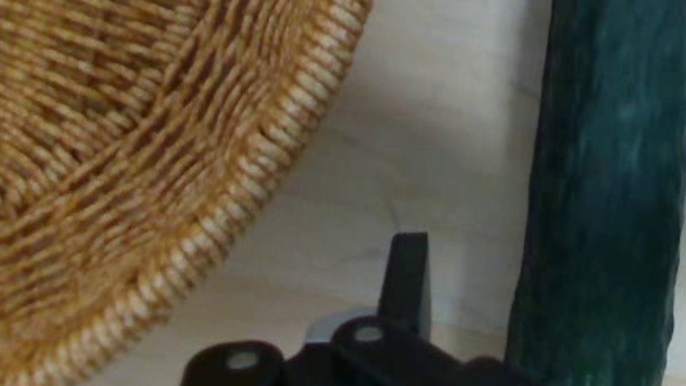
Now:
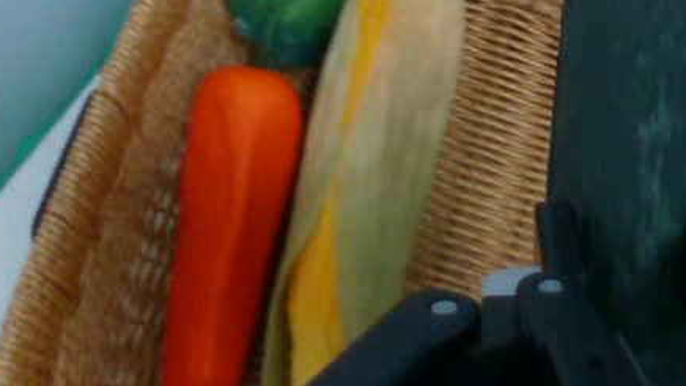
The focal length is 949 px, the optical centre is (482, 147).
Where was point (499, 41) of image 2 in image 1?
out of view
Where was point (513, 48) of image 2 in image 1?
out of view
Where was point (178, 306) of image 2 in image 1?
out of view
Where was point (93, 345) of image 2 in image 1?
out of view
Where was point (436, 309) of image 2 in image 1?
on the gripper
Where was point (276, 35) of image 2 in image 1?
out of view
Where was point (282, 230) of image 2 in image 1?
out of view
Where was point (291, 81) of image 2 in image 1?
out of view
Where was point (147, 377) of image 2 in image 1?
out of view
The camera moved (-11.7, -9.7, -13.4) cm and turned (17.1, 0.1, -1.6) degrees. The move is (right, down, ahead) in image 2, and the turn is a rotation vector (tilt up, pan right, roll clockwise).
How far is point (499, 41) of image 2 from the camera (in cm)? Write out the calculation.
Match in image 1: out of view, so can't triangulate
Depth ≈ 44.0 cm
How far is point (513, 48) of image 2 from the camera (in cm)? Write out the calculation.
Match in image 1: out of view, so can't triangulate
Depth ≈ 43.9 cm
